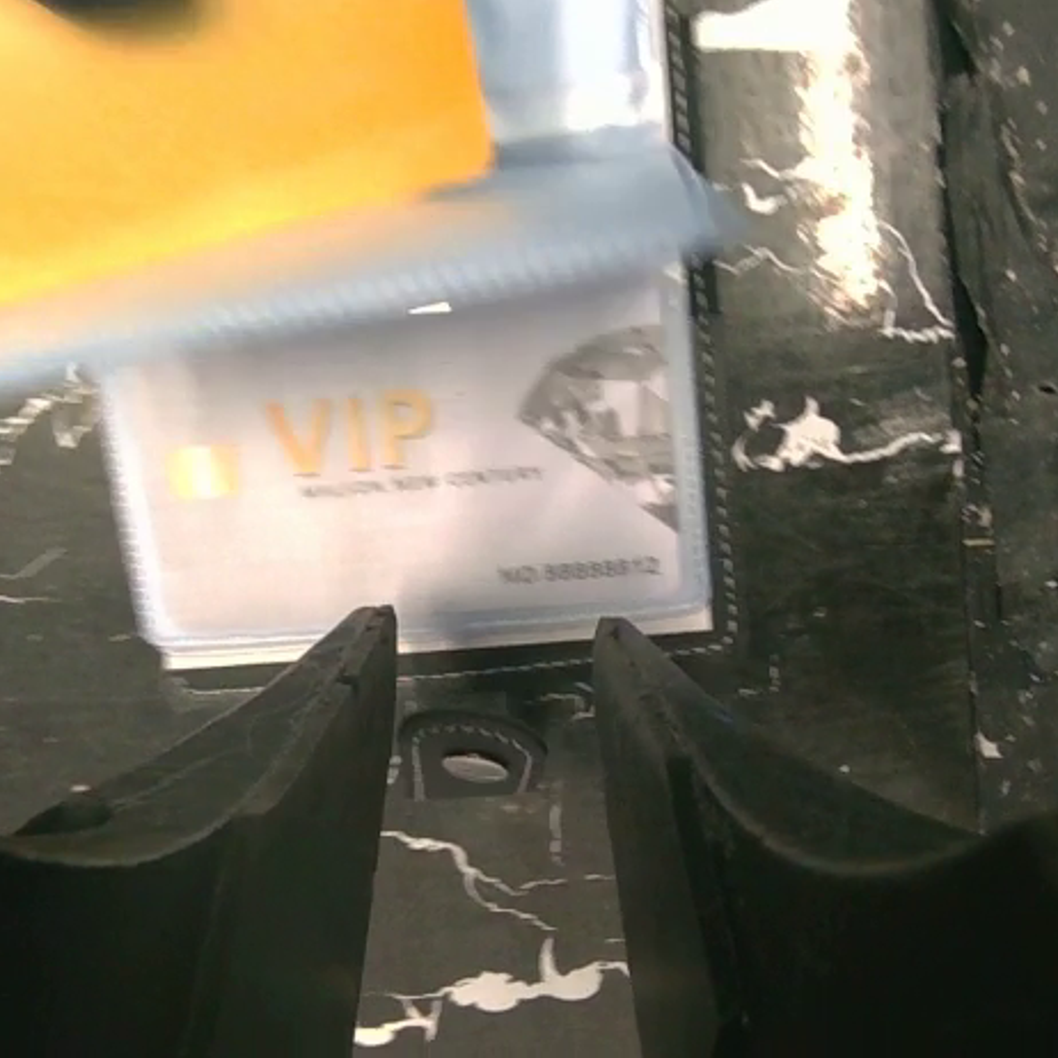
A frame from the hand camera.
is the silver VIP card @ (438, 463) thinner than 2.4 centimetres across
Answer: No
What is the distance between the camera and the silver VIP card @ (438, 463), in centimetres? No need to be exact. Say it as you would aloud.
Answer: Sixteen centimetres
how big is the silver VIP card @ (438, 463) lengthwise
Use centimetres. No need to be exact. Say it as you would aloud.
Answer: Ten centimetres
